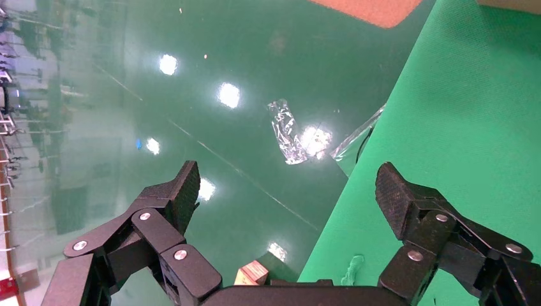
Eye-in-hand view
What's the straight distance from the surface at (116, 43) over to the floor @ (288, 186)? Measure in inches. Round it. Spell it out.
twenty-three inches
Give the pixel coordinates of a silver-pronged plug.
no silver-pronged plug in view
